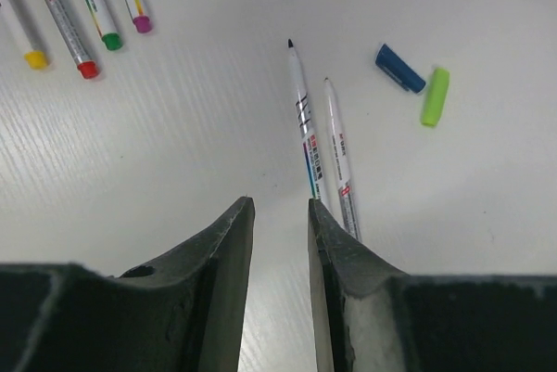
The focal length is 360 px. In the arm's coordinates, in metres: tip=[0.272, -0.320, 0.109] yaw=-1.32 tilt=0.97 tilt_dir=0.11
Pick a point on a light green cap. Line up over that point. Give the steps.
Light green cap: pixel (437, 89)
Going straight down, the gripper lands at: (271, 203)
Error right in the picture ~ 0.118 m
Error up in the picture ~ 0.081 m
Picture right, in the arm's axes = (cos(yaw), sin(yaw)) = (cos(-1.32), sin(-1.32)) = (0.248, -0.969)
Picture up, in the arm's axes = (-sin(yaw), cos(yaw)) = (0.969, 0.248)
Move = error right * picture right + error up * picture up = 0.118 * (0.248, -0.969) + 0.081 * (0.969, 0.248) = (0.108, -0.094) m
New position = tip + move = (0.272, -0.320) + (0.108, -0.094) = (0.380, -0.414) m
Distance to move = sqrt(0.108**2 + (-0.094)**2) = 0.143 m
Lined up to begin with (within 0.02 m)? 0.143 >= 0.02, so no
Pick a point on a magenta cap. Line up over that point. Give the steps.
Magenta cap: pixel (143, 24)
Going straight down, the gripper lands at: (271, 203)
Error right in the picture ~ -0.084 m
Error up in the picture ~ 0.114 m
Picture right, in the arm's axes = (cos(yaw), sin(yaw)) = (cos(-1.32), sin(-1.32)) = (0.248, -0.969)
Picture up, in the arm's axes = (-sin(yaw), cos(yaw)) = (0.969, 0.248)
Move = error right * picture right + error up * picture up = -0.084 * (0.248, -0.969) + 0.114 * (0.969, 0.248) = (0.090, 0.110) m
New position = tip + move = (0.272, -0.320) + (0.090, 0.110) = (0.362, -0.210) m
Distance to move = sqrt(0.090**2 + 0.110**2) = 0.142 m
Lined up to begin with (within 0.02 m)? 0.142 >= 0.02, so no
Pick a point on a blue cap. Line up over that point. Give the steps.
Blue cap: pixel (387, 61)
Going straight down, the gripper lands at: (271, 203)
Error right in the picture ~ 0.080 m
Error up in the picture ~ 0.099 m
Picture right, in the arm's axes = (cos(yaw), sin(yaw)) = (cos(-1.32), sin(-1.32)) = (0.248, -0.969)
Picture up, in the arm's axes = (-sin(yaw), cos(yaw)) = (0.969, 0.248)
Move = error right * picture right + error up * picture up = 0.080 * (0.248, -0.969) + 0.099 * (0.969, 0.248) = (0.116, -0.053) m
New position = tip + move = (0.272, -0.320) + (0.116, -0.053) = (0.388, -0.373) m
Distance to move = sqrt(0.116**2 + (-0.053)**2) = 0.128 m
Lined up to begin with (within 0.02 m)? 0.128 >= 0.02, so no
